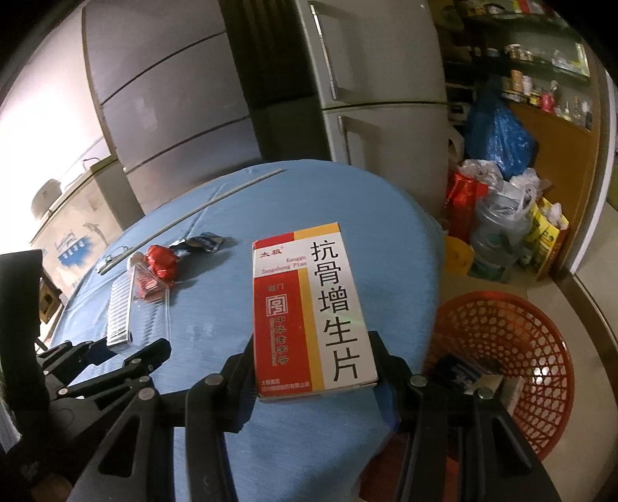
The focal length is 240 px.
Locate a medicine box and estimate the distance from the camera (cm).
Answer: [313, 309], 9.9 cm
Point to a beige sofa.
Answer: I can't find the beige sofa in this picture.
